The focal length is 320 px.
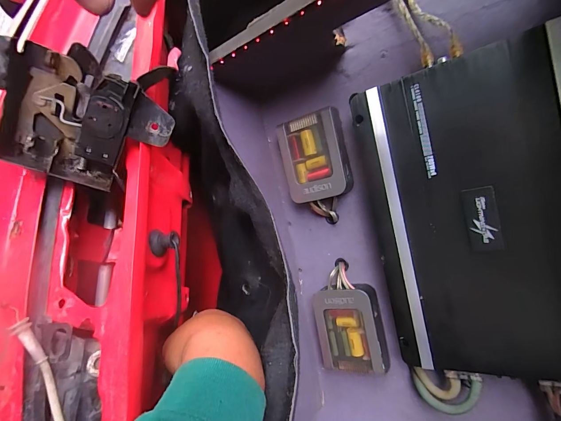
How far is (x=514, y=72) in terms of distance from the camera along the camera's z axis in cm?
33.6

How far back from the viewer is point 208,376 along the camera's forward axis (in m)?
0.211

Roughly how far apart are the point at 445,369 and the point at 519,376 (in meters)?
0.074

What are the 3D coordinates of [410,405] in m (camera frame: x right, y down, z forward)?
(0.190, 0.286, 0.470)

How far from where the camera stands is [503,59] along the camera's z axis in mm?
334

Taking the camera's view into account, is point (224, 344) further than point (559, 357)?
No

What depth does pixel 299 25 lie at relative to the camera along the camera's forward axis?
1.182 feet

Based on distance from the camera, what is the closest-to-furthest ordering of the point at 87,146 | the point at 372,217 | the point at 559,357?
1. the point at 87,146
2. the point at 559,357
3. the point at 372,217

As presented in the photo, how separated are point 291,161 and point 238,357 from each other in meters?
0.318

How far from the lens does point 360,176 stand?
17.70 inches

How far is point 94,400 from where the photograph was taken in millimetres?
235

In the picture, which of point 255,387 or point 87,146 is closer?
point 255,387

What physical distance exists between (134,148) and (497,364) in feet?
1.444

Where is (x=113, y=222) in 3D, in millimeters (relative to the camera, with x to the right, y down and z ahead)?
(-180, 13, 345)

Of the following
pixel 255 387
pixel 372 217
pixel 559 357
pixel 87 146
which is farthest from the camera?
pixel 372 217

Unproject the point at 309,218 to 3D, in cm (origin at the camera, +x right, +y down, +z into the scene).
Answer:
(4.6, 1.2, 51.3)

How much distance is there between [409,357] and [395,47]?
15.99 inches

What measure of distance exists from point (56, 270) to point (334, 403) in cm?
45.7

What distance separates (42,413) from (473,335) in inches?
16.37

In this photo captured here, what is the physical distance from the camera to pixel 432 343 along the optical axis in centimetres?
39.6

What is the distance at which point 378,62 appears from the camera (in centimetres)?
43.4

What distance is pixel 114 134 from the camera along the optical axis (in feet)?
0.814

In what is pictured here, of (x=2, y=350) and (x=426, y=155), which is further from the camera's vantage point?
(x=426, y=155)
